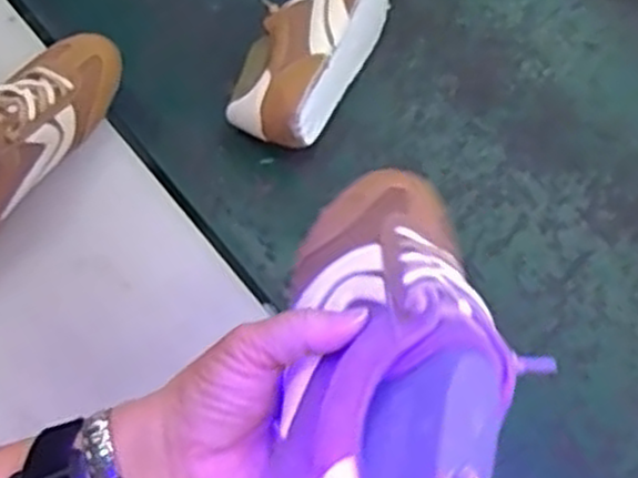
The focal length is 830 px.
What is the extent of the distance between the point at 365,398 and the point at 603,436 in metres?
0.396

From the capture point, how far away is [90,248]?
71.2cm

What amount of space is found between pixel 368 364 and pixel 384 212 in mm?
116

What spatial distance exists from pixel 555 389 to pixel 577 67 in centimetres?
35.4

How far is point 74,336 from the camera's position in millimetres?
694

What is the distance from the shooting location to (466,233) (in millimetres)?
756

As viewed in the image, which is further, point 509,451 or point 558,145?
point 558,145

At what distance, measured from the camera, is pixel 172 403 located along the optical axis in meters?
0.379

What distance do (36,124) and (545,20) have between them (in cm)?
54.1

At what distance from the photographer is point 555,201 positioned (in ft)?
2.531

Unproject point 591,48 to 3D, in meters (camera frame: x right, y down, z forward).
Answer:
(0.293, -0.205, 0.862)

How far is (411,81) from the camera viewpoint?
842 millimetres

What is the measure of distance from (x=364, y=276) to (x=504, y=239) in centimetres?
37.8

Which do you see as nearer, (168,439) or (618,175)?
(168,439)

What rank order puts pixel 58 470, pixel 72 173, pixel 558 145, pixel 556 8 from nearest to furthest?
pixel 58 470 → pixel 72 173 → pixel 558 145 → pixel 556 8

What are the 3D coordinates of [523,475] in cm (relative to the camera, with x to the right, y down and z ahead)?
(15.7, 17.9, 65.8)

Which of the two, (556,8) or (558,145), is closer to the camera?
(558,145)

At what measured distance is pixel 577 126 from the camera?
80.9 cm

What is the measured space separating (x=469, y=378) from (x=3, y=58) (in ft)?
2.205

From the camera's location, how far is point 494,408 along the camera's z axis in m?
0.334

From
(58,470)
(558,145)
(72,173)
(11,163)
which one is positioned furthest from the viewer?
(558,145)

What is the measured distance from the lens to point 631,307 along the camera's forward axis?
72.3 centimetres

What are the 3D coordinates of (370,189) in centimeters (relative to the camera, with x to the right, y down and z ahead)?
(2.9, -2.8, 46.2)
